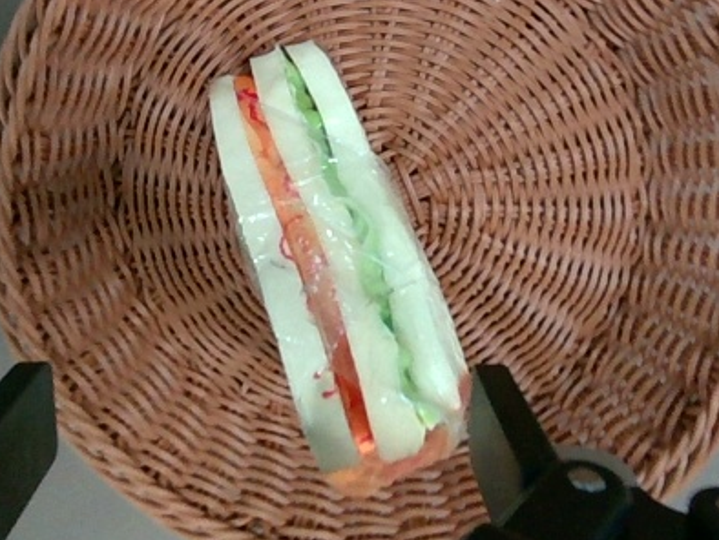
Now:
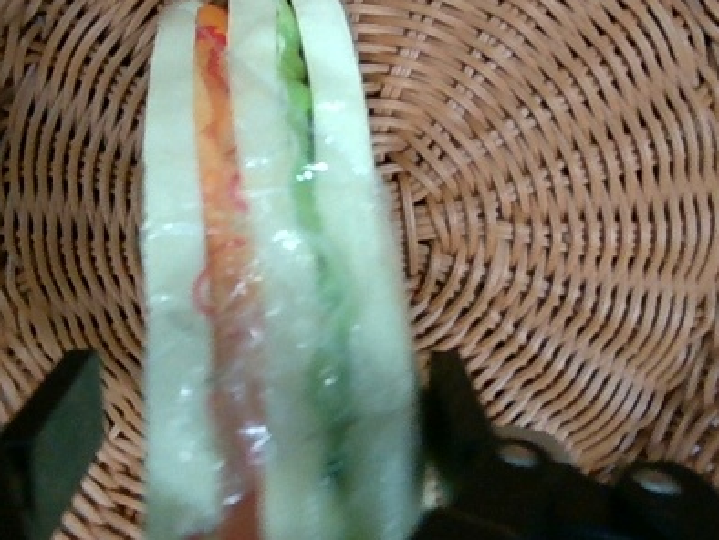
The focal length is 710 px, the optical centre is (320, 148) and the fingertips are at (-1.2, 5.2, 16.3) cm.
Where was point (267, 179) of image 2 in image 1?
[306, 172]
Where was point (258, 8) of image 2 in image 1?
[272, 70]
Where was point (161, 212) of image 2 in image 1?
[246, 210]
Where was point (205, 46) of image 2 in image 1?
[244, 103]
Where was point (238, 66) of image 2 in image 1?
[269, 110]
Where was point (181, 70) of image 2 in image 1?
[233, 122]
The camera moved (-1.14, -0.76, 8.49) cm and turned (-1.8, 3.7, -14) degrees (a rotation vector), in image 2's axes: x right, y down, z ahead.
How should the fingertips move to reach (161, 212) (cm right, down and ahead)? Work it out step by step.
Same point in image 1: (246, 210)
Lens distortion: small
Corrected for the turn = (246, 210) rotated by (1.8, -3.7, 14) degrees = (190, 163)
Disparity in y = 163 - 212 = -49 px
Pixels from centre = 163 - 148 = 15 px
Depth = (focal length * move down - pixels from centre * move ahead) / disparity = (710 * (-0.76) - 15 * 8.49) / (-49) = (-539.6 - 127.35) / (-49) = -666.95 / (-49) = 13.6 cm
Right of the camera = (x - centre x) * depth / focal length = (161 - 320) * 13.6 / 710 = -3.0 cm
Down from the camera = (y - centre y) * depth / focal length = (212 - 148) * 13.6 / 710 = 1.2 cm
Offset = (right, down, depth) - fingertips = (-3.0, 1.2, 13.6) - (-1.2, 5.2, 16.3) = (-1.8, -4.0, -2.7) cm
Between the fingers? no
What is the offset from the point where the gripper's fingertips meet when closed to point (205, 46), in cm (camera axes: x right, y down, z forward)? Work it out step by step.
Same point in image 1: (244, 103)
Lens distortion: small, but the point shifts too little to triangulate reliably
Estimated depth: about 16.4 cm
Right of the camera = (x - centre x) * depth / focal length = (205 - 320) * 16.4 / 710 = -2.7 cm
Down from the camera = (y - centre y) * depth / focal length = (46 - 148) * 16.4 / 710 = -2.4 cm
Offset = (right, down, depth) - fingertips = (-2.7, -2.4, 16.4) - (-1.2, 5.2, 16.3) = (-1.5, -7.6, 0.1) cm
Between the fingers? no
